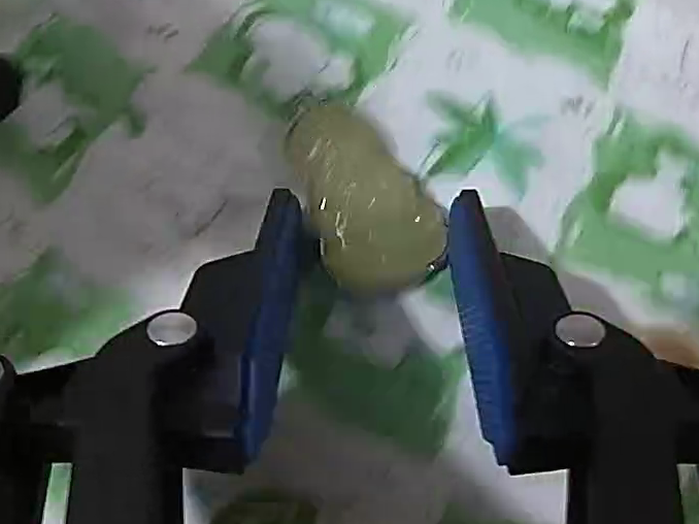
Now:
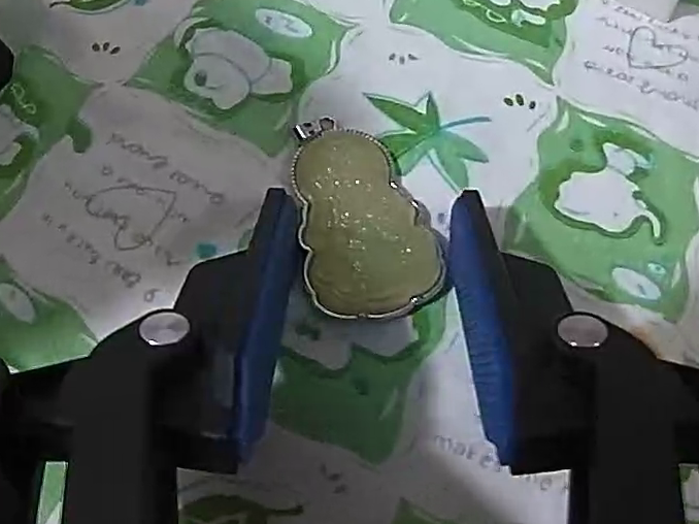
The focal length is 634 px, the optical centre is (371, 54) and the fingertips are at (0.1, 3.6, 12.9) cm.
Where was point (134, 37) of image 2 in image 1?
[191, 22]
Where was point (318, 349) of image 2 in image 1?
[372, 344]
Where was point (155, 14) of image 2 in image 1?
[212, 0]
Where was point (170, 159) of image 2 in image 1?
[227, 149]
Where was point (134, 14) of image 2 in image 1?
out of view
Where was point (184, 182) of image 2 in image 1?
[241, 173]
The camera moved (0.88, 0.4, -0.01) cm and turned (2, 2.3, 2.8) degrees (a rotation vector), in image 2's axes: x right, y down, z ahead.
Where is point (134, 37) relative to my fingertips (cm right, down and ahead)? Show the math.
Same point in image 1: (191, 22)
Lens distortion: too large to triangulate
Estimated depth: about 15.7 cm
Right of the camera: about -6.2 cm
Down from the camera: about -0.4 cm
Offset = (right, down, depth) - fingertips = (-6.2, -0.4, 15.7) - (0.1, 3.6, 12.9) = (-6.3, -4.0, 2.8) cm
Between the fingers? no
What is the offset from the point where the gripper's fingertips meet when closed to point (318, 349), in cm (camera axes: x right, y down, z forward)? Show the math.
Same point in image 1: (372, 344)
Lens distortion: too large to triangulate
Estimated depth: about 10.9 cm
Right of the camera: about -1.0 cm
Down from the camera: about 5.5 cm
Offset = (right, down, depth) - fingertips = (-1.0, 5.5, 10.9) - (0.1, 3.6, 12.9) = (-1.1, 1.9, -2.0) cm
Between the fingers? maybe
